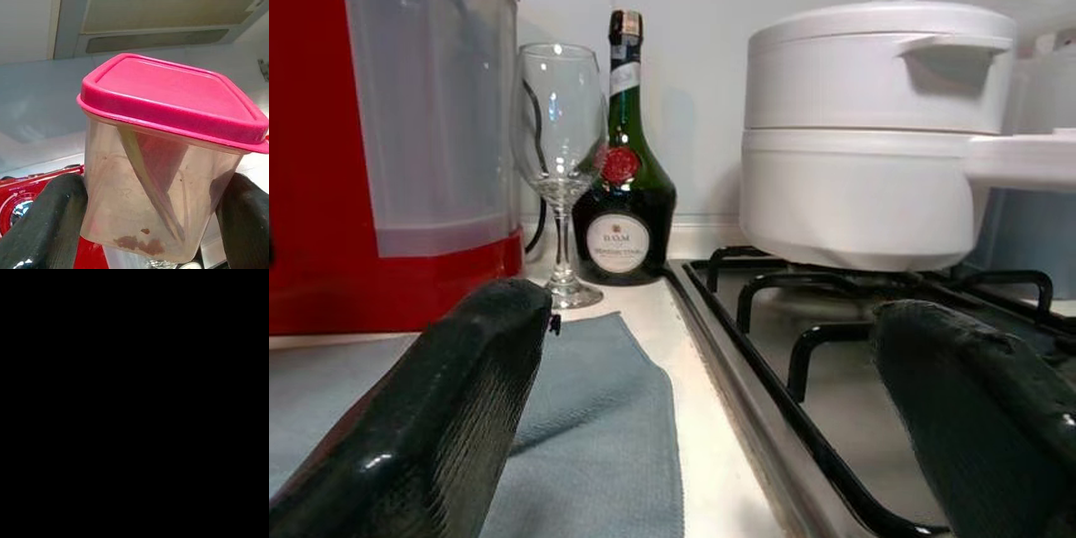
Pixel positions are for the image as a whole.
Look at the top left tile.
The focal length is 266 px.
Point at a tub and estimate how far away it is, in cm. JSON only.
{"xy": [170, 156], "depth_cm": 8.1}
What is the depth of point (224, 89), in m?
0.108
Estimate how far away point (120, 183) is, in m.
0.094
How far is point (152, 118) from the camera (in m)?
0.072
